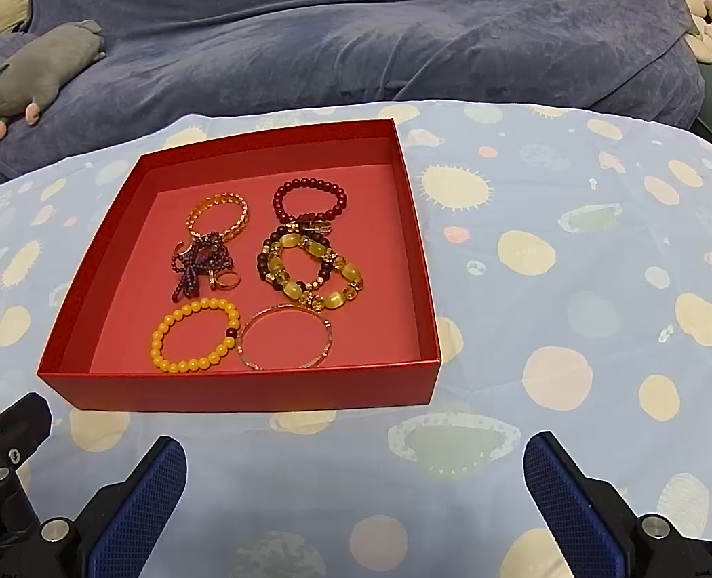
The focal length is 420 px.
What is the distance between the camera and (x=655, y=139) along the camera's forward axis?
427 millimetres

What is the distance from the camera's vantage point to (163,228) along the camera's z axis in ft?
1.16

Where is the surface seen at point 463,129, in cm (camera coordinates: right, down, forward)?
(11.7, -17.7, 42.8)

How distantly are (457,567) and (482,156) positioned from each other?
0.36 m

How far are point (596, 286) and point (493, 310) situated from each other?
0.293ft

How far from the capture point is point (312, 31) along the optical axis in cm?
82.9

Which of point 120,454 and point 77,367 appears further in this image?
point 77,367

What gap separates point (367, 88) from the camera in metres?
0.82

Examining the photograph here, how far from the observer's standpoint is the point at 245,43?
0.83m

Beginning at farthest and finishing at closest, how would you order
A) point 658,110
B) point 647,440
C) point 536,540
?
point 658,110, point 647,440, point 536,540

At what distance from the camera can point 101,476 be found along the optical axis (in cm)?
21.1

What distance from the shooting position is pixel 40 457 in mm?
218

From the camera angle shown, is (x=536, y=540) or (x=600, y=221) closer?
(x=536, y=540)

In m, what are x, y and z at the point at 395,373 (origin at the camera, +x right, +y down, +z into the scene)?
(0.019, 0.041, 0.202)

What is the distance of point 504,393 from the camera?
23.3cm

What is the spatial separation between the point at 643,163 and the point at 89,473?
0.59 m

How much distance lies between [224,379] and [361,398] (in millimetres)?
73

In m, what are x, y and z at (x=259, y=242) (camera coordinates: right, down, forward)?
(-0.076, -0.037, 0.328)

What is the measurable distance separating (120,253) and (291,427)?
216 mm

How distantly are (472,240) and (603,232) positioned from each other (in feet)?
0.40

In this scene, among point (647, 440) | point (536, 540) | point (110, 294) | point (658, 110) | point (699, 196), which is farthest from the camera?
point (658, 110)

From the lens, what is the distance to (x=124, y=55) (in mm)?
963

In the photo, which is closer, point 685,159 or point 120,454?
point 120,454
